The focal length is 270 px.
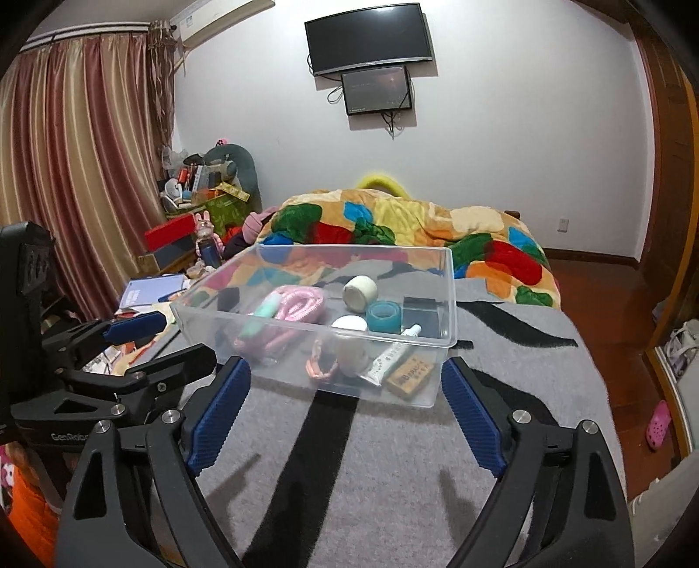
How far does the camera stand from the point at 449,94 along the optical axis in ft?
3.874

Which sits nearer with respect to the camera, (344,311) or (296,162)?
(344,311)

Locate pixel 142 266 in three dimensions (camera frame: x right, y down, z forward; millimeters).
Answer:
(-1006, -119, 1079)

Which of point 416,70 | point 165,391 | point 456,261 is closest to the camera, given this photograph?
point 165,391

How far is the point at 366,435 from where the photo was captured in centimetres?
17.5

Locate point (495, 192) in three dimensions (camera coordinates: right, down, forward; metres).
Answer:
(0.960, -0.619, 1.432)

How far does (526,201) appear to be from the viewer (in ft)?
4.548

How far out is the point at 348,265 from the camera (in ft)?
1.057

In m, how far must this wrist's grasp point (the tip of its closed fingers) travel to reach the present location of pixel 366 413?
0.088

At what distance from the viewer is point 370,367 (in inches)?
7.19

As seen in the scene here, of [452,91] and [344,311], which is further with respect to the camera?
[452,91]

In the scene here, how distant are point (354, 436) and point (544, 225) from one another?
191.8cm

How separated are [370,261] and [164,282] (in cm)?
88.3

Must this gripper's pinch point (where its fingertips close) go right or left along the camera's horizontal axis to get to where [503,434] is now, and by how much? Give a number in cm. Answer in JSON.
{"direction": "right", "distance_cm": 4.5}

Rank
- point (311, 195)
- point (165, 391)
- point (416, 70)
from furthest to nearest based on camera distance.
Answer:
point (416, 70)
point (311, 195)
point (165, 391)

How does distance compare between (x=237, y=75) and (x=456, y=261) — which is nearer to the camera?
(x=456, y=261)

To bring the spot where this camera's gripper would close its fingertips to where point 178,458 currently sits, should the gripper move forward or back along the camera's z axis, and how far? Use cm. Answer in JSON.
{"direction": "back", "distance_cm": 8.0}

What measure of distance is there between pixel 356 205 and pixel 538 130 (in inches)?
54.31

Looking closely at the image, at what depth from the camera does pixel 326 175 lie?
1689 millimetres

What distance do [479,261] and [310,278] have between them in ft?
1.438

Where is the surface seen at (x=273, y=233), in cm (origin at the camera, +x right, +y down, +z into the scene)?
(-21.7, -17.6, 80.6)

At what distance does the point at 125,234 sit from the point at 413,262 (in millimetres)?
1893

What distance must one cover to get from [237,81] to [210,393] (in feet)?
7.088

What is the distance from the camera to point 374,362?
179 mm

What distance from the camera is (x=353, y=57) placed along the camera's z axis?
114.2 centimetres

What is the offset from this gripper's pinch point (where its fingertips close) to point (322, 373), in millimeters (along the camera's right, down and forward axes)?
(-18, 28, 74)

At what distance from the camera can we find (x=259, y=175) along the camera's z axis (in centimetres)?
179.4
